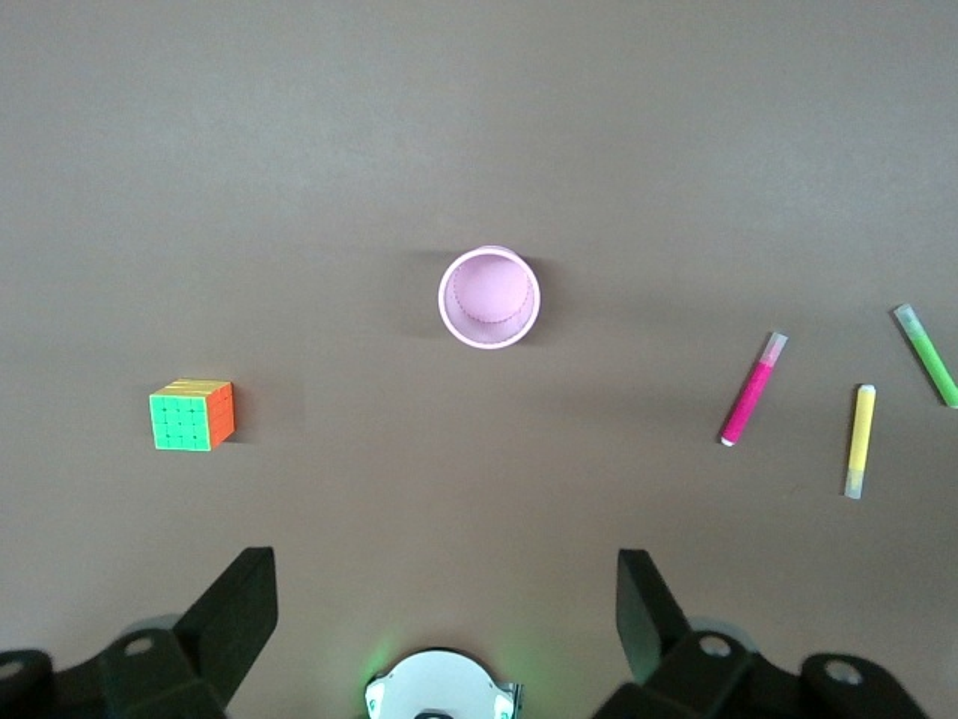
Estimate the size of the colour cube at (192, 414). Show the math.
Actual span: about 7.7 cm
Edges: (192, 379), (192, 450)
Span in pixels = 450 - 379 = 71 px
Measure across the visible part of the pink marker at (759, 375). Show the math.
Actual span: about 13.0 cm
Edges: (726, 443), (780, 335)
Span in pixels = sqrt((780 - 726)^2 + (443 - 335)^2) = 121 px
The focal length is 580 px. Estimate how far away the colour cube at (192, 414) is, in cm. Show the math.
Distance = focal length * actual span / span in pixels = 580 * 7.7 / 71 = 62.9 cm
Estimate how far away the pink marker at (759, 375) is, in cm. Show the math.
Distance = focal length * actual span / span in pixels = 580 * 13.0 / 121 = 62.3 cm
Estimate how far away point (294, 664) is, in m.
0.74
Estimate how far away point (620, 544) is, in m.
0.68
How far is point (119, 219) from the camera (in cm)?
60.2
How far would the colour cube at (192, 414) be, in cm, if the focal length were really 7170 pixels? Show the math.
Distance = focal length * actual span / span in pixels = 7170 * 7.7 / 71 = 777.6 cm
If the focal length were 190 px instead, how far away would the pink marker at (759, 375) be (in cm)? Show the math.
Distance = focal length * actual span / span in pixels = 190 * 13.0 / 121 = 20.4 cm
